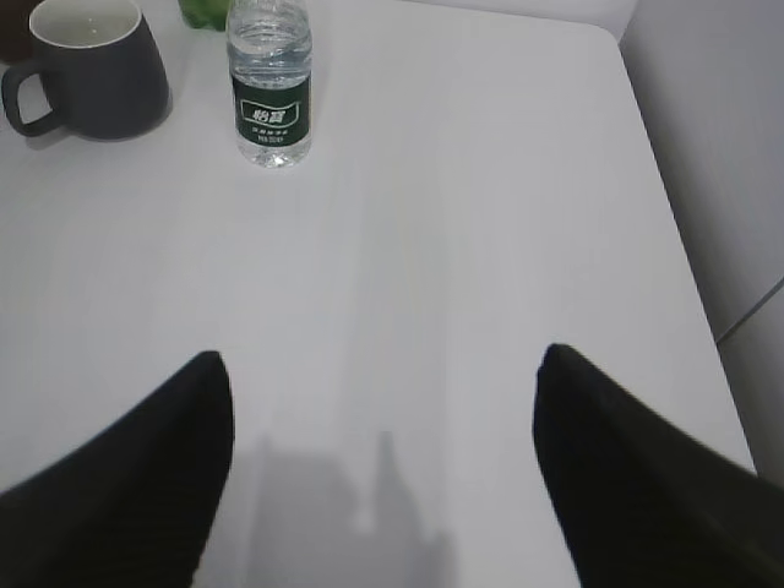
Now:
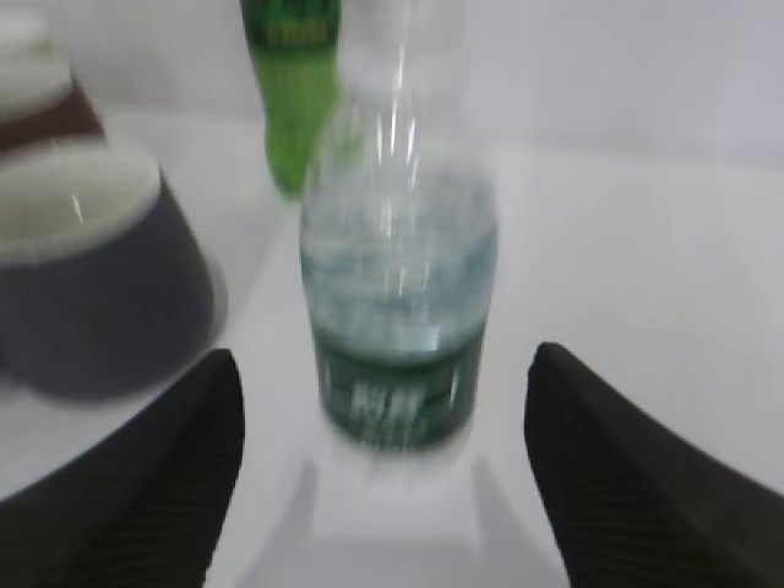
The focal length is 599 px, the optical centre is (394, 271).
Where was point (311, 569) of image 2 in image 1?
[239, 194]
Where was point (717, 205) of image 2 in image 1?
[452, 38]
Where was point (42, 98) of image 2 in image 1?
out of view
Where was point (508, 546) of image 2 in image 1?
[325, 184]
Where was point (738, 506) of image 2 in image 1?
on the gripper
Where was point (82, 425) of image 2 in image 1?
[107, 146]
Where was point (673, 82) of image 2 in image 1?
out of view
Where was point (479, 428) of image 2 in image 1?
[313, 144]
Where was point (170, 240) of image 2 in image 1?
[148, 44]
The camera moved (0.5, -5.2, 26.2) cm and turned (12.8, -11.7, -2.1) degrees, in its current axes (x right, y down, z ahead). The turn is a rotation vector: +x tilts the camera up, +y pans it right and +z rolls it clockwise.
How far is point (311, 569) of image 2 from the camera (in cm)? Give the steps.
Same point in image 1: (239, 194)
Lens distortion: small
Without the rotation = (239, 194) rotated by (-12.8, 11.7, 2.1) degrees = (366, 326)
Parallax in y = 326 - 569 = -243 px
Pixels from centre = 326 - 271 = 55 px
Depth = (focal length * move down - pixels from centre * move ahead) / parallax = (599 * (-5.2) - 55 * 26.2) / (-243) = (-3114.8 - 1441) / (-243) = -4555.8 / (-243) = 18.7 cm
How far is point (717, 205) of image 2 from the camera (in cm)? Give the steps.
Same point in image 1: (452, 38)
Lens distortion: small
Without the rotation = (452, 38) rotated by (-12.8, 11.7, 2.1) degrees = (579, 180)
Parallax in x = 579 - 717 = -138 px
Pixels from centre = 579 - 394 = 185 px
Depth = (focal length * move right - pixels from centre * move ahead) / parallax = (599 * 0.5 - 185 * 26.2) / (-138) = (299.5 - 4847) / (-138) = -4547.5 / (-138) = 33.0 cm
